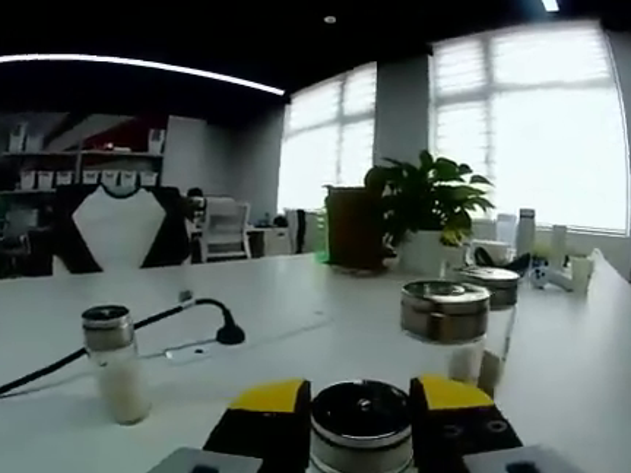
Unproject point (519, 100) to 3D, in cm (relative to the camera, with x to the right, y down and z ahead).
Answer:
(160.3, -114.3, 191.2)

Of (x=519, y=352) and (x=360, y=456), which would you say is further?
(x=519, y=352)

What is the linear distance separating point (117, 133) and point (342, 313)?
499.5 cm

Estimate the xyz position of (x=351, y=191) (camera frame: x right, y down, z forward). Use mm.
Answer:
(112, -141, 962)

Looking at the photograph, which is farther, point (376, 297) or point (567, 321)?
point (376, 297)

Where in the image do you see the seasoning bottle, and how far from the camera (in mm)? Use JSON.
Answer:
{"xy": [358, 460], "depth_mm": 95}

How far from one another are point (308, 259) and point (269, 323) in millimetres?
681

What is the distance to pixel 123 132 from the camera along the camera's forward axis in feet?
13.079

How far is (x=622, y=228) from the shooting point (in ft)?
4.387

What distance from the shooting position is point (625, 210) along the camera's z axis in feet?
4.299

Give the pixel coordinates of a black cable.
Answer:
[62, 362]

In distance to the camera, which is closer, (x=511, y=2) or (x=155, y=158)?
(x=511, y=2)

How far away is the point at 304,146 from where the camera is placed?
13.121ft

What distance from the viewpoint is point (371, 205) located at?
91.3 cm

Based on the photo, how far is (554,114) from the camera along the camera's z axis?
1.697 m

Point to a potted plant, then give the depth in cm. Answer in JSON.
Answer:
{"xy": [427, 205], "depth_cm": 83.7}

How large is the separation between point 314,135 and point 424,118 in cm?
164.6

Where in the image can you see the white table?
[617,394]

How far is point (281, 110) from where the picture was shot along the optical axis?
435.9 centimetres

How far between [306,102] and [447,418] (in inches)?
172.47

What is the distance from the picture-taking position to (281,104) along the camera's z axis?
14.343 ft
